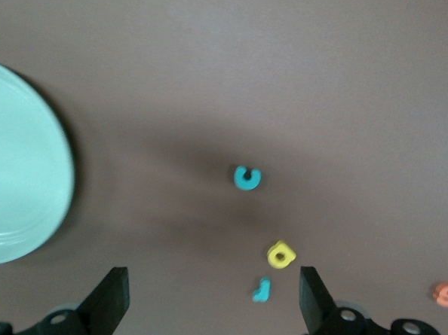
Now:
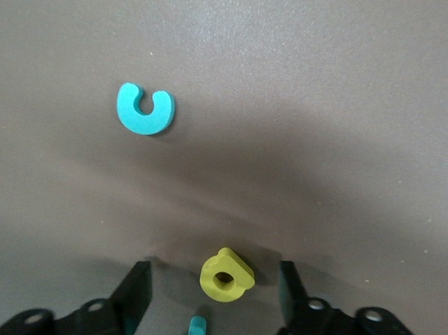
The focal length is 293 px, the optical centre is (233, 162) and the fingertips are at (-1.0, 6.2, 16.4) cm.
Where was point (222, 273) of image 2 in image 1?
[279, 253]
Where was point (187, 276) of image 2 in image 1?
[260, 255]
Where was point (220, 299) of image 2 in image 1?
[277, 267]
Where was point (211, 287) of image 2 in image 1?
[273, 261]
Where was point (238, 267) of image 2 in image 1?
[287, 249]
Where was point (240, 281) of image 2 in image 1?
[288, 257]
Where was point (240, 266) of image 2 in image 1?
[288, 249]
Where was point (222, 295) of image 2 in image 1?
[279, 265]
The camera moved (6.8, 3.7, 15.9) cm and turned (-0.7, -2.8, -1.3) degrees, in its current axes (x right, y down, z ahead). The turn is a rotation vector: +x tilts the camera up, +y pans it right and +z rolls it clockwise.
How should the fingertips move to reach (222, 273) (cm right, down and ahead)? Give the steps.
Match in image 1: (279, 253)
Lens distortion: small
Corrected for the turn = (279, 253) rotated by (0.7, 2.8, 1.3) degrees = (292, 251)
Shift in x = 292 − 222 = 70 px
Pixels from centre = 292 − 233 = 59 px
Depth = (focal length × move right − pixels from centre × move ahead) / shift = (293 × 6.8 − 59 × 15.9) / 70 = (1992.4 − 938.1) / 70 = 1054.3 / 70 = 15.1 cm
Right of the camera = (x − centre x) × depth / focal length = (222 − 233) × 15.1 / 293 = -0.6 cm
Down from the camera = (y − centre y) × depth / focal length = (273 − 162) × 15.1 / 293 = 5.7 cm
Offset = (right, down, depth) − fingertips = (-0.6, 5.7, 15.1) − (-1.0, 6.2, 16.4) = (0.4, -0.5, -1.3) cm
Between the fingers? yes
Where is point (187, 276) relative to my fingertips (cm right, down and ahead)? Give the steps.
Match in image 1: (260, 255)
Lens distortion: small
Corrected for the turn = (260, 255) rotated by (0.7, 2.8, 1.3) degrees = (272, 252)
Shift in x = 272 − 187 = 85 px
Pixels from centre = 272 − 233 = 39 px
Depth = (focal length × move right − pixels from centre × move ahead) / shift = (293 × 6.8 − 39 × 15.9) / 85 = (1992.4 − 620.1) / 85 = 1372.3 / 85 = 16.1 cm
Right of the camera = (x − centre x) × depth / focal length = (187 − 233) × 16.1 / 293 = -2.5 cm
Down from the camera = (y − centre y) × depth / focal length = (276 − 162) × 16.1 / 293 = 6.3 cm
Offset = (right, down, depth) − fingertips = (-2.5, 6.3, 16.1) − (-1.0, 6.2, 16.4) = (-1.5, 0.1, -0.3) cm
Between the fingers? yes
